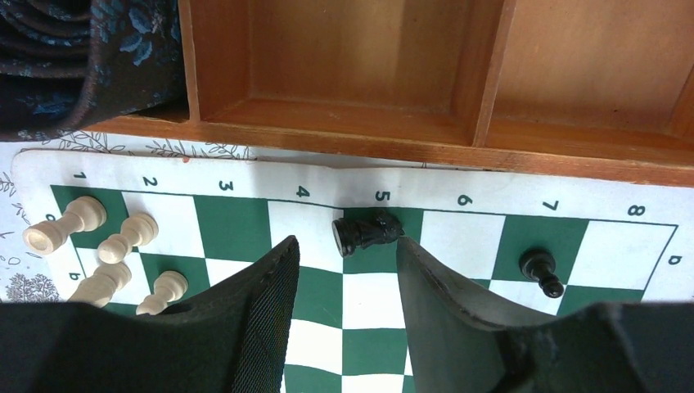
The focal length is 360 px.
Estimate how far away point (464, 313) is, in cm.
6.8
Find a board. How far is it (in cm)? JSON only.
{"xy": [227, 206], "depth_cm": 17.1}
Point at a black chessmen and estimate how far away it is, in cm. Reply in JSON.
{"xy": [538, 265], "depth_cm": 16.3}
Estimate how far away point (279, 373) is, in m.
0.107
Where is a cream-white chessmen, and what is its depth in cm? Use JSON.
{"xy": [83, 219], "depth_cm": 16.9}
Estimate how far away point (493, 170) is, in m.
0.154
